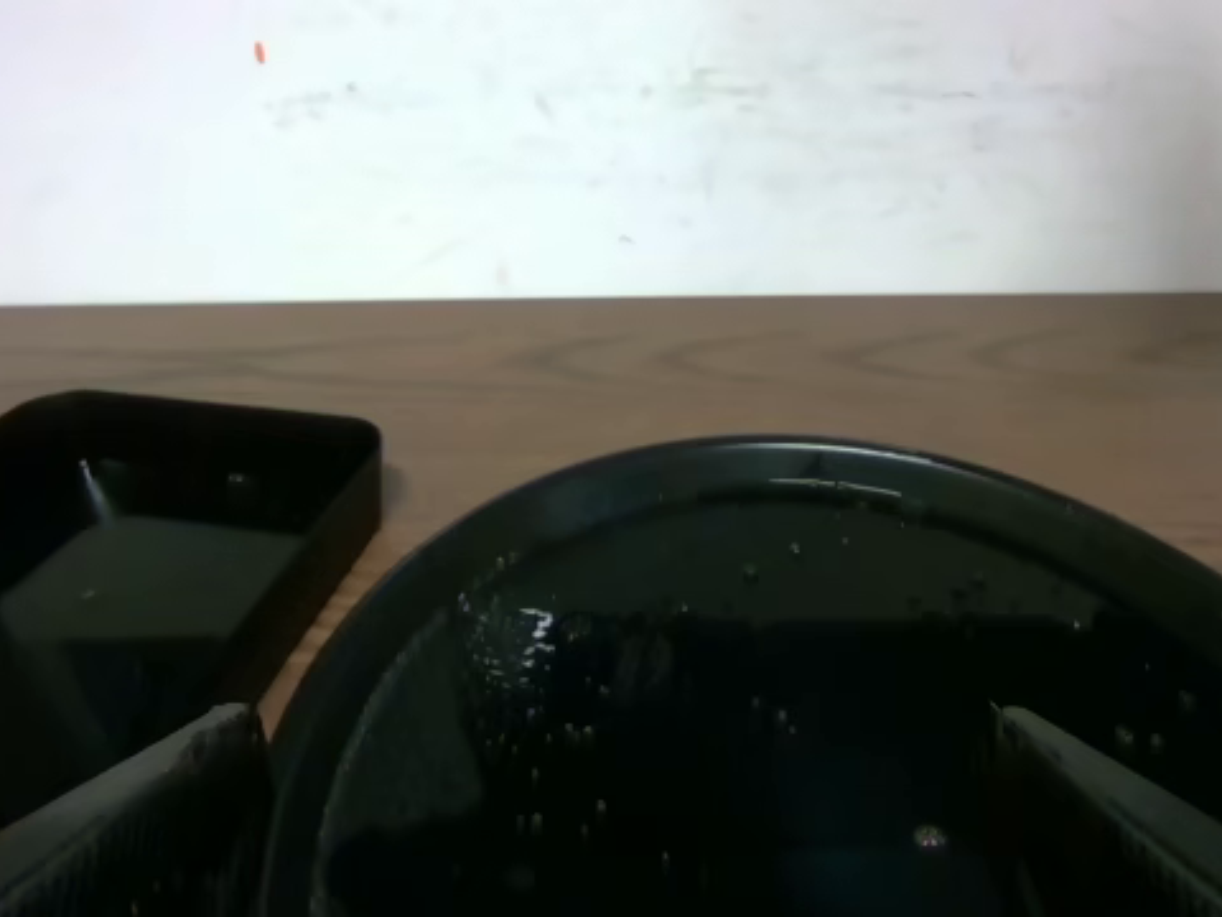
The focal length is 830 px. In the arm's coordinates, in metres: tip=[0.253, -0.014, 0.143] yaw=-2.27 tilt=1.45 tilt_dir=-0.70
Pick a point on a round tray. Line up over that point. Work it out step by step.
Round tray: pixel (823, 459)
Where the gripper would land: below the picture
Error right in the picture: about 0.097 m
Error up in the picture: about 0.273 m
Picture right, in the arm's axes = (cos(yaw), sin(yaw)) = (cos(-2.27), sin(-2.27)) = (-0.644, -0.765)
Picture up, in the arm's axes = (-sin(yaw), cos(yaw)) = (0.765, -0.644)
Move = error right * picture right + error up * picture up = 0.097 * (-0.644, -0.765) + 0.273 * (0.765, -0.644) = (0.146, -0.250) m
Target = tip + move = (0.253, -0.014) + (0.146, -0.250) = (0.399, -0.264) m
Length of the move = sqrt(0.146^2 + (-0.250)^2) = 0.290 m
Already lined up (within 0.02 m)? 0.290 >= 0.02, so no
